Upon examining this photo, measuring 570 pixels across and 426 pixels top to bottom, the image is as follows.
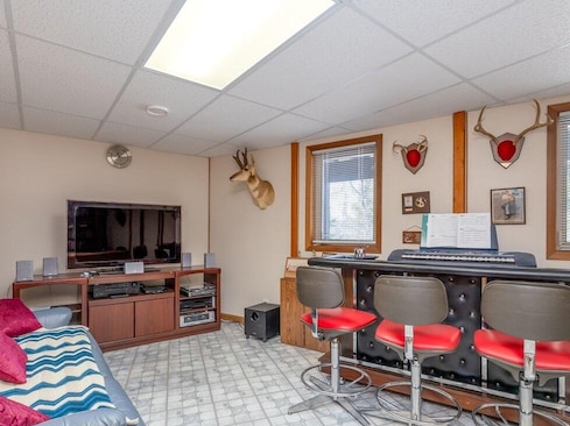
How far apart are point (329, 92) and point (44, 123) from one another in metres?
2.88

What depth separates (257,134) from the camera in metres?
3.83

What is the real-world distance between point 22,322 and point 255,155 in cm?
314

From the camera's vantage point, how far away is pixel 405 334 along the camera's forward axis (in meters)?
1.91

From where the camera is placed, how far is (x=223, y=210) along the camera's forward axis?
4.81m

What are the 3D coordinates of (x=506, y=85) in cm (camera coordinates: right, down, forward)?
(166, -94, 255)

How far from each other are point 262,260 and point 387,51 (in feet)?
9.65

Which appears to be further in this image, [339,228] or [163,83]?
[339,228]

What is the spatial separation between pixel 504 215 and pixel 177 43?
2.90 meters

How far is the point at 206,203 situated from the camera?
497 centimetres

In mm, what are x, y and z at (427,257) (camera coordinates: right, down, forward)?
(1049, 339, 2426)

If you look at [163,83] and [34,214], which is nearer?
[163,83]

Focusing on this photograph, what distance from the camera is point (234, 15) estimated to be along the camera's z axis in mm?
1881

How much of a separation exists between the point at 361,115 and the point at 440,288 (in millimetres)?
1943

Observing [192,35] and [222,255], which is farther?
[222,255]

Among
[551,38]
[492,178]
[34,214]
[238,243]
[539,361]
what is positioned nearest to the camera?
[539,361]

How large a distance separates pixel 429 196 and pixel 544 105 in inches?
44.0

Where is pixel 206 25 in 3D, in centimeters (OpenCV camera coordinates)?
(-45, -107, 195)

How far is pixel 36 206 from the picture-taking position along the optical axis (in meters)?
3.65

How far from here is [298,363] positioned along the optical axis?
10.2 feet

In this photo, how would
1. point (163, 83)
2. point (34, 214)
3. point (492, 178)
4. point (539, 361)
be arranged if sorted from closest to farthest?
point (539, 361) → point (163, 83) → point (492, 178) → point (34, 214)

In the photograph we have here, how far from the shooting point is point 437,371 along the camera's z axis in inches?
94.3

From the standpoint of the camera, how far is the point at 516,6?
5.52 ft
